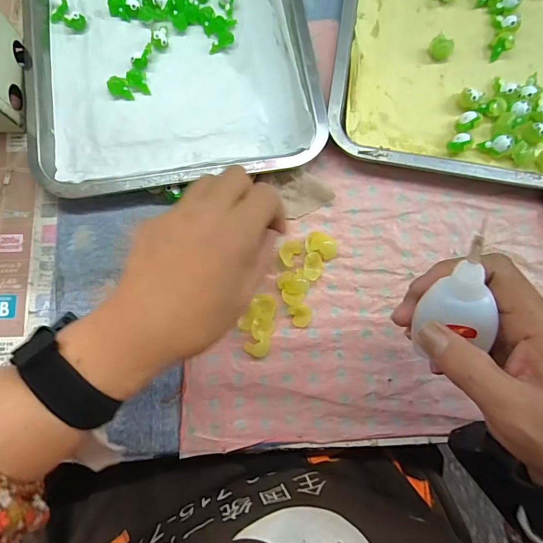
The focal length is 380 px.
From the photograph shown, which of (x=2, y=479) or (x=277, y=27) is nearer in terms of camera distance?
(x=2, y=479)

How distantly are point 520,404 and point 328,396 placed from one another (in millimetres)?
149

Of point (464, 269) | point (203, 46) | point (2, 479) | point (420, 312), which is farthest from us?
point (203, 46)

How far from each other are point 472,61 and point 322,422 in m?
0.369

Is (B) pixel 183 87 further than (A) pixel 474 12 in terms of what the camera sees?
No

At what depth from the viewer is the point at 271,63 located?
0.349 m

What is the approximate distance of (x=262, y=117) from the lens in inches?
13.42

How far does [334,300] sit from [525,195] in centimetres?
20.3

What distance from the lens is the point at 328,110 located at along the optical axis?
333 mm

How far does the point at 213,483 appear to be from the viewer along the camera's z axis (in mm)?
334

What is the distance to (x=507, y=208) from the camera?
0.358 metres

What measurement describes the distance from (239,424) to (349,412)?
94mm

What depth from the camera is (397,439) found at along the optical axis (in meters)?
0.350

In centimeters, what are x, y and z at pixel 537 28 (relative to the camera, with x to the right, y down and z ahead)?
(26.2, -24.4, 37.8)

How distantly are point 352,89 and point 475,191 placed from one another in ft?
0.490

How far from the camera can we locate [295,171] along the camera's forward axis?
1.100ft

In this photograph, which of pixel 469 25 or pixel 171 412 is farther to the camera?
pixel 469 25

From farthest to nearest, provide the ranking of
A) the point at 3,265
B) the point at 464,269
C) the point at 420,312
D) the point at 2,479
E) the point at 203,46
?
the point at 203,46 > the point at 3,265 > the point at 420,312 > the point at 464,269 > the point at 2,479

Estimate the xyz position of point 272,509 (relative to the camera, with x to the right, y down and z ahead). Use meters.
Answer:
(-0.002, 0.164, 0.282)

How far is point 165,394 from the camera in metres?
0.318

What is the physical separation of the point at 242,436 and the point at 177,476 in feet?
0.243

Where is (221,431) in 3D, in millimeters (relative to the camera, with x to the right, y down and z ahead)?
(-44, 130, 323)

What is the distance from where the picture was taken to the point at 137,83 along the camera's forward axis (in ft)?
1.074
